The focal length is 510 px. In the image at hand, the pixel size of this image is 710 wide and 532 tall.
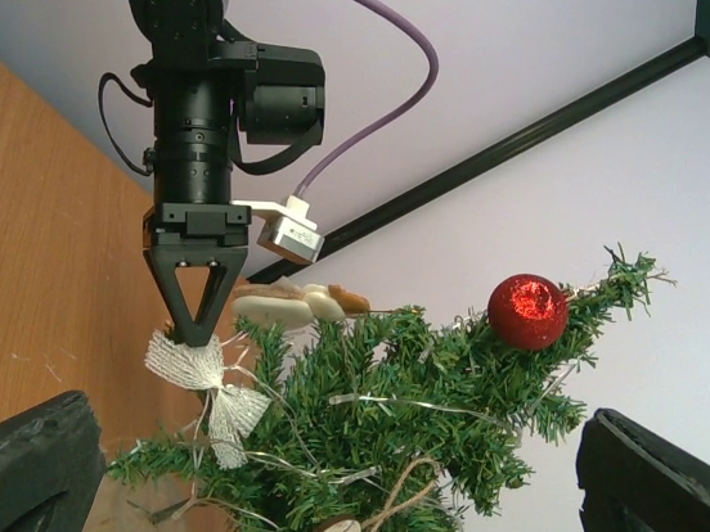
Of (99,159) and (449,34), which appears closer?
(99,159)

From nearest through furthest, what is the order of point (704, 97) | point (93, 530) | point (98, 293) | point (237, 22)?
point (93, 530) < point (98, 293) < point (237, 22) < point (704, 97)

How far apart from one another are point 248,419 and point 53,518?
0.31 meters

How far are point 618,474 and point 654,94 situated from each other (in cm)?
101.6

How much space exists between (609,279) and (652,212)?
0.57 meters

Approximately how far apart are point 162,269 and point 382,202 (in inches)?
27.67

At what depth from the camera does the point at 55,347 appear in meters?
0.48

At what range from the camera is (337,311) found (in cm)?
42.9

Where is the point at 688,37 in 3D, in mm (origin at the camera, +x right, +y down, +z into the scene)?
(594, -407, 896)

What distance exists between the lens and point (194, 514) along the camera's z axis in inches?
21.58

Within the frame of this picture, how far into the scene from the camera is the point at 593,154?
894 millimetres

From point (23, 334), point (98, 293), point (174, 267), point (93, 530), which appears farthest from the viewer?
point (98, 293)

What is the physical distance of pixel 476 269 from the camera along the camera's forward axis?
877 millimetres

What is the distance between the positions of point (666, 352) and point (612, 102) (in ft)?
1.57

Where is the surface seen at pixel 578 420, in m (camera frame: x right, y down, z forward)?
(0.151, 0.105, 0.347)

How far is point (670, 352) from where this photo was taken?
0.69 meters

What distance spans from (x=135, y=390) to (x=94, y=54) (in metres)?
0.45

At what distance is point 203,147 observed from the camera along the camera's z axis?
0.35 metres

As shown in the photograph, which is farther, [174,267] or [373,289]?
[373,289]

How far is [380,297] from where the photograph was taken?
933 mm

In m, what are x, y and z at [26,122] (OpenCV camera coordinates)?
(-0.396, -0.173, 0.582)

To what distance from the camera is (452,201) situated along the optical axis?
973mm

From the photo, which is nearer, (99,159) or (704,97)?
(99,159)
